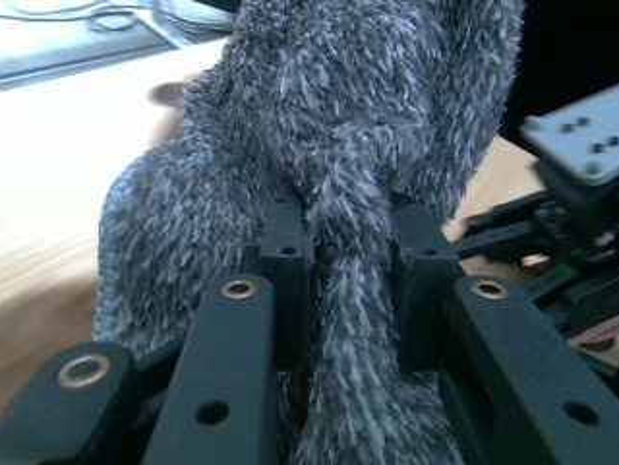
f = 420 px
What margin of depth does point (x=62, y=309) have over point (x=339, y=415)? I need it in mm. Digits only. 174
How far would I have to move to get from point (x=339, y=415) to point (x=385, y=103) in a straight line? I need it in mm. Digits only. 71
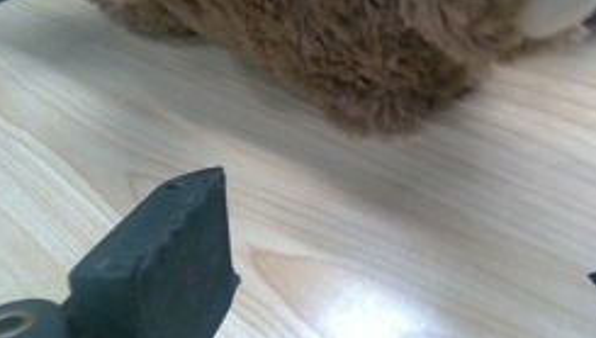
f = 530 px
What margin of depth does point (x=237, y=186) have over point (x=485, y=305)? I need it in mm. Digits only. 59
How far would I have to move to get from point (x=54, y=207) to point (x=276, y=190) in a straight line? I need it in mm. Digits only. 85
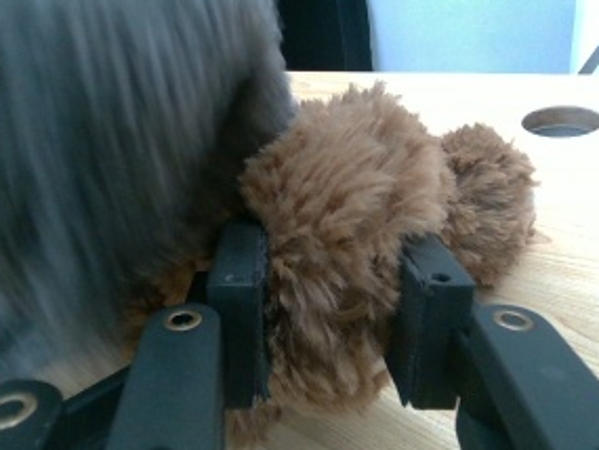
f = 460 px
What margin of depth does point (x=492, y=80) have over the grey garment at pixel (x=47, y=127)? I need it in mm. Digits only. 321
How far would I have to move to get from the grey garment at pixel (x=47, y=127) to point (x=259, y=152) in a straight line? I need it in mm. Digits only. 44
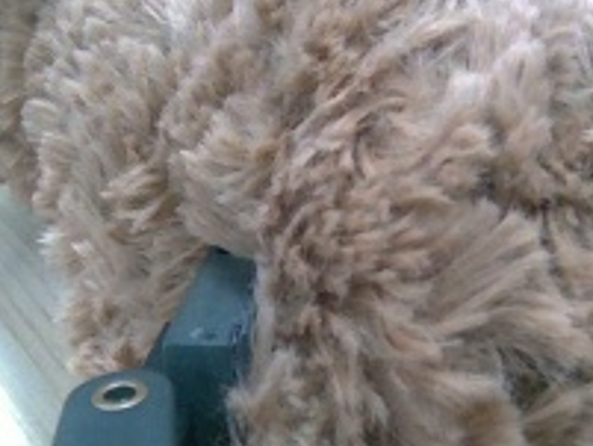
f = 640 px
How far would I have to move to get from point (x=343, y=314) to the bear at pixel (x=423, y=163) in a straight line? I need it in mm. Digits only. 20
